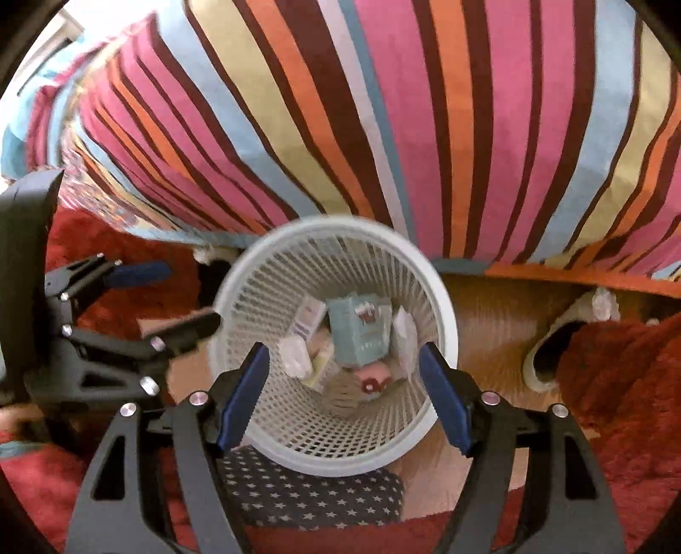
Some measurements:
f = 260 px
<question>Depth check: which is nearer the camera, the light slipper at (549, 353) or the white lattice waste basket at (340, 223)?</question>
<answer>white lattice waste basket</answer>
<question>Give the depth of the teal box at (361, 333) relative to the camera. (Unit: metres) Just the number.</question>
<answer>0.310</answer>
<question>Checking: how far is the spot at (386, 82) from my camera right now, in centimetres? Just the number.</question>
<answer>11.8</answer>
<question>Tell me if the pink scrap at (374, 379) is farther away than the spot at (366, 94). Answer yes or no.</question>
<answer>yes</answer>
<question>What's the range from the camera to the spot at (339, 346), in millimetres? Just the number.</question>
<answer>325</answer>
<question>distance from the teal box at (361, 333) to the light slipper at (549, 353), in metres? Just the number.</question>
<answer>0.296</answer>
